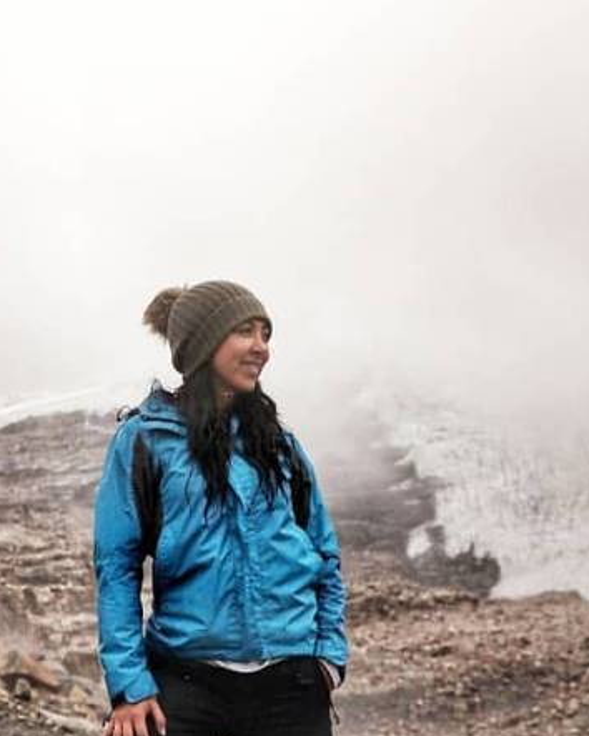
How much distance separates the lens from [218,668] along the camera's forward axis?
13.3 feet

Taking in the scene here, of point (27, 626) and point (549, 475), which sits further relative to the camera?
point (549, 475)

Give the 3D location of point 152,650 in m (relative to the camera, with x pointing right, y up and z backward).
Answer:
(-0.47, -0.95, -4.17)

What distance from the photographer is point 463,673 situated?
2170 cm

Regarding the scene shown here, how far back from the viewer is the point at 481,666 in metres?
21.9

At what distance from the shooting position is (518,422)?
54.8 meters

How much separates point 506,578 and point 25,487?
53.0 ft

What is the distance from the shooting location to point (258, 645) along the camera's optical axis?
4.03 meters

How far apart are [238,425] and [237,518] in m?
0.34

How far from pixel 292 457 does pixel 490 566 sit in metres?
37.3

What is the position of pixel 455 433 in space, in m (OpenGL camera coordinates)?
(7.12, -2.96, -53.28)

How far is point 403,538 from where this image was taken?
42.7 meters

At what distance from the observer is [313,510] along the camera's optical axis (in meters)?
4.41

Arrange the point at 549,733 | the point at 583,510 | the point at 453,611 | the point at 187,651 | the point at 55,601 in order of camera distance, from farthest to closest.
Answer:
the point at 583,510 → the point at 453,611 → the point at 55,601 → the point at 549,733 → the point at 187,651

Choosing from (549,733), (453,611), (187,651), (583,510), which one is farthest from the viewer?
(583,510)

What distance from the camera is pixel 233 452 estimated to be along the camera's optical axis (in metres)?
4.20

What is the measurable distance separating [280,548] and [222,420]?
484 millimetres

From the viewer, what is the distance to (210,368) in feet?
14.1

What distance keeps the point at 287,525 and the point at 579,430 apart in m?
51.2

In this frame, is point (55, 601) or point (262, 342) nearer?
point (262, 342)

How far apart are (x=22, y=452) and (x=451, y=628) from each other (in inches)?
647

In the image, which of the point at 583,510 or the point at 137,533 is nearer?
the point at 137,533

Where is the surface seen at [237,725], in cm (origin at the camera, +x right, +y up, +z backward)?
(-19, -120, -409)
